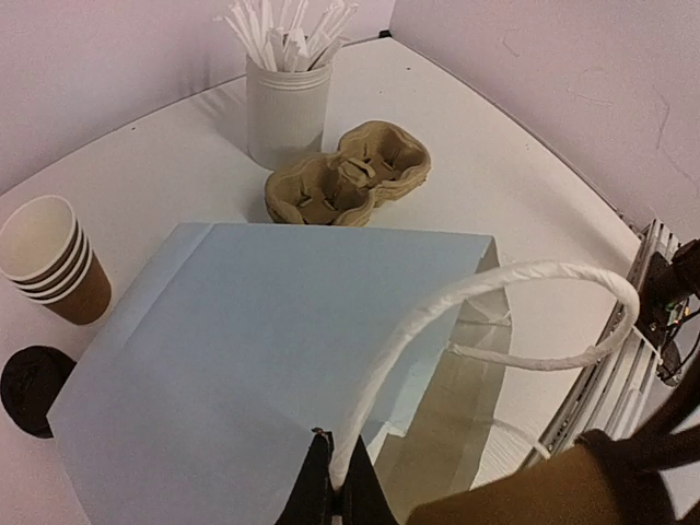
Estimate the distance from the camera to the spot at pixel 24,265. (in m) Maybe 0.260m.
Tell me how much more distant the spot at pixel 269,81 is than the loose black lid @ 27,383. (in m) The gap is 0.117m.
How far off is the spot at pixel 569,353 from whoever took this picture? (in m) 0.401m.
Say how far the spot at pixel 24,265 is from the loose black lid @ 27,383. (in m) That's roughly 0.113m.
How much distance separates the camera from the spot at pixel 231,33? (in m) 0.542m, roughly.
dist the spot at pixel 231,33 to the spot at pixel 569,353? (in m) 0.712m or so.
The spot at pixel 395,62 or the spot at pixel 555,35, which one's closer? It's the spot at pixel 555,35.
